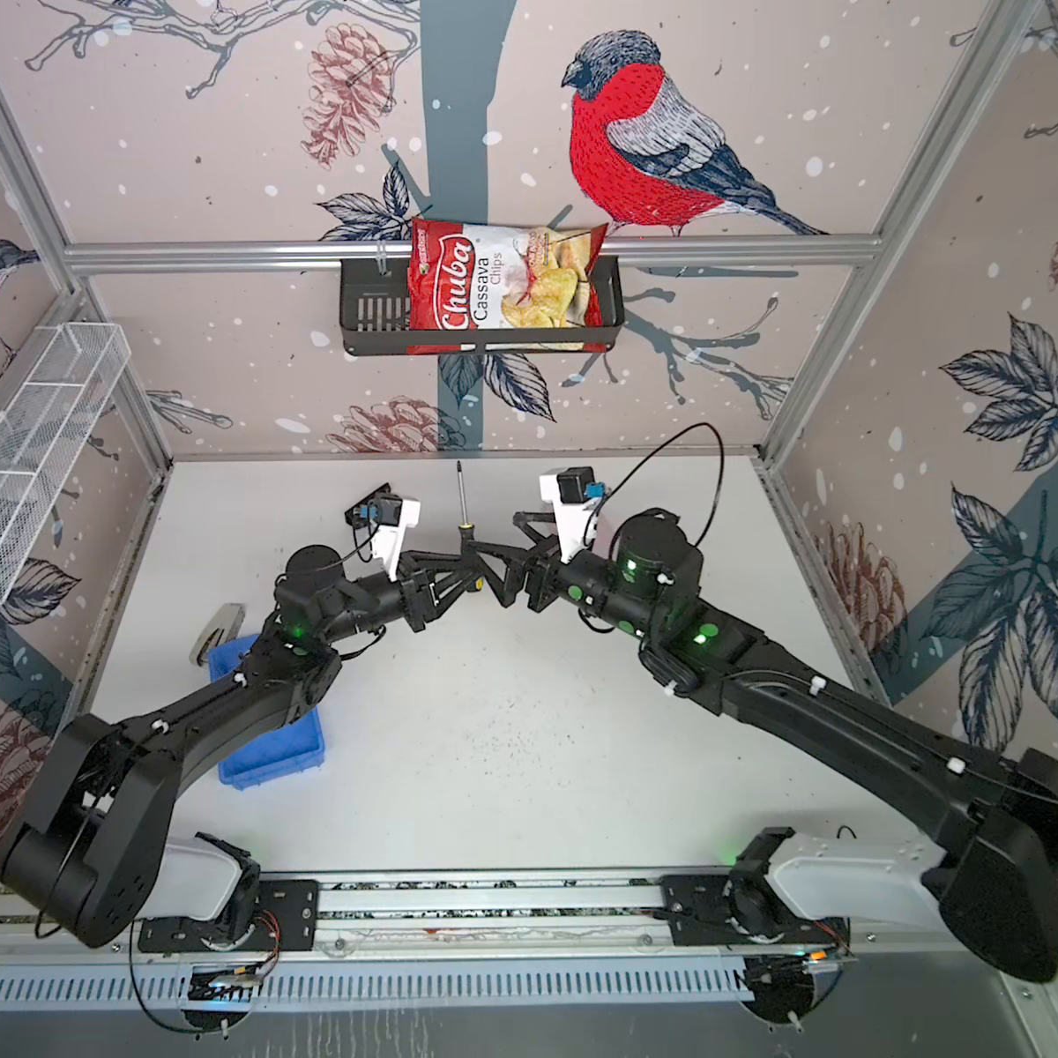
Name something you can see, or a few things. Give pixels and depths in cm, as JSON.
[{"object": "red cassava chips bag", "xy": [463, 277], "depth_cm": 89.2}, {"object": "aluminium front rail", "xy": [629, 917], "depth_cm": 75.9}]
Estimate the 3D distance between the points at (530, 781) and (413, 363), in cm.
69.5
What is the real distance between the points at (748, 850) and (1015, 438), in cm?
55.9
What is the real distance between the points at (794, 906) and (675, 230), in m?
0.866
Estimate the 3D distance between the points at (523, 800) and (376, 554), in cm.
39.6
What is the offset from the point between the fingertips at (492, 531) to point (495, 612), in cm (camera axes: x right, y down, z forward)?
-0.3, 8.2, -6.1
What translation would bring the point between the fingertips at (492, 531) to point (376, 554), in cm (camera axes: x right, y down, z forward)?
-13.0, 2.5, -2.1
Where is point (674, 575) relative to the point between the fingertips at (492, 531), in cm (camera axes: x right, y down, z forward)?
13.7, 3.1, -18.6
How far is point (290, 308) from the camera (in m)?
1.016
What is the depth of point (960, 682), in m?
0.834
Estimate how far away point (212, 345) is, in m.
1.087
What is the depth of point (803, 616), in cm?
102.1
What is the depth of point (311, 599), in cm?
61.3
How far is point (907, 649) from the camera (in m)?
0.927
